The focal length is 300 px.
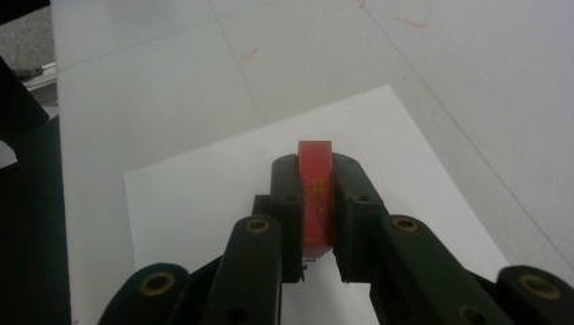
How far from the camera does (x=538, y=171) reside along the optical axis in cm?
13.9

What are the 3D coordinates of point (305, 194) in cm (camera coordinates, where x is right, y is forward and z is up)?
(0.6, 9.2, -1.0)

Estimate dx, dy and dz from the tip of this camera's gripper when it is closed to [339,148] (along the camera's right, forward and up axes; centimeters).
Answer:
(1.8, 3.7, 1.4)

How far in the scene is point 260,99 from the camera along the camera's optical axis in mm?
165

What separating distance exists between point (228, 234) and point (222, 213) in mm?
11

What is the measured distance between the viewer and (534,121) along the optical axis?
0.494 ft

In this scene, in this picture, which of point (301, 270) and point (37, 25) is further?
point (37, 25)

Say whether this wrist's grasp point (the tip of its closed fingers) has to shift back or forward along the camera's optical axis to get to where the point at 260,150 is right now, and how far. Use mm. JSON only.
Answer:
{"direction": "forward", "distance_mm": 39}

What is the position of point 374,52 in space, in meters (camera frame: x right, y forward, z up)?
(0.053, 0.176, 0.066)

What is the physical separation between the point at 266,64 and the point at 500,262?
153 millimetres

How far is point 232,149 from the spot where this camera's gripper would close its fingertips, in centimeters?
5.6

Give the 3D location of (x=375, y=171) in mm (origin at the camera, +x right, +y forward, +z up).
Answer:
(43, 143, -4)

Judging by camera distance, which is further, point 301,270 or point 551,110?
point 551,110

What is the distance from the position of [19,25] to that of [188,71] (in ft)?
5.210

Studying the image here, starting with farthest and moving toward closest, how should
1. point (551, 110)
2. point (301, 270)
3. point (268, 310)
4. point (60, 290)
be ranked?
point (551, 110) → point (60, 290) → point (301, 270) → point (268, 310)

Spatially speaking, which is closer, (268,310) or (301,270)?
(268,310)

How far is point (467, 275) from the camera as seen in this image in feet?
0.178

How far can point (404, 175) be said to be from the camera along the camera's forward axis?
0.141 meters

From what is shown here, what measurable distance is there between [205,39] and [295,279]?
16.4cm

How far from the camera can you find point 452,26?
181 mm

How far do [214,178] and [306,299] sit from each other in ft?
0.231

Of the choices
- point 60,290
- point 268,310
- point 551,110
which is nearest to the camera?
point 268,310

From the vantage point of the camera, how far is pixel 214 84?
17.2 centimetres

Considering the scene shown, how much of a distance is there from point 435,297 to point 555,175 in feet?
0.446

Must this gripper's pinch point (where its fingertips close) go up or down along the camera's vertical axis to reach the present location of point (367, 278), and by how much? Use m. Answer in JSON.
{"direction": "down", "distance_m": 0.024}

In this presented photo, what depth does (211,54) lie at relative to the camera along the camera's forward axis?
0.182 metres

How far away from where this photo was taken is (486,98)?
0.158 m
